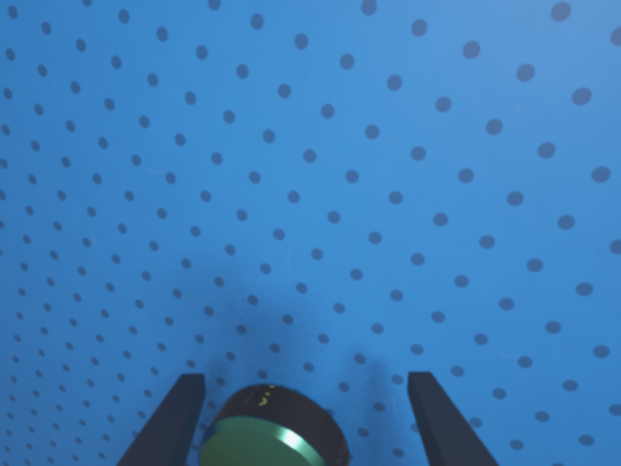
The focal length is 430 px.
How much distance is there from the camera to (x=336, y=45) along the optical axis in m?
0.182

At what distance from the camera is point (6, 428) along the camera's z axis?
364 millimetres

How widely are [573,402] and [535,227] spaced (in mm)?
89

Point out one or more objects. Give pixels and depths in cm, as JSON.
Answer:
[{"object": "can", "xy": [272, 431], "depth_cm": 22.2}]

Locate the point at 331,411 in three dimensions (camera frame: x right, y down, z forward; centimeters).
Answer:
(1.2, 10.4, 24.9)

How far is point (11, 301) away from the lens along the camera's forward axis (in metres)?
0.306

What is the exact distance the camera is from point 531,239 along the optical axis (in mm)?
184

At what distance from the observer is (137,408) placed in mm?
302

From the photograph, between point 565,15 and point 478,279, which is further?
point 478,279

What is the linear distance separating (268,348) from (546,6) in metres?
0.206

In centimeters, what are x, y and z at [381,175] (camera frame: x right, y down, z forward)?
(3.2, -2.6, 19.4)

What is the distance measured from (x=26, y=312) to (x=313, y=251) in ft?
0.742

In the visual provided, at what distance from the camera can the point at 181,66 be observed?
8.15 inches

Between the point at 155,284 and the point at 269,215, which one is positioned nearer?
the point at 269,215

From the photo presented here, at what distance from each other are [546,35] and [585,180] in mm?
57

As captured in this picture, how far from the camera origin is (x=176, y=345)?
0.885 ft

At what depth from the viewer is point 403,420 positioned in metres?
0.235

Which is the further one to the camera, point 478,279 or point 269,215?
point 269,215
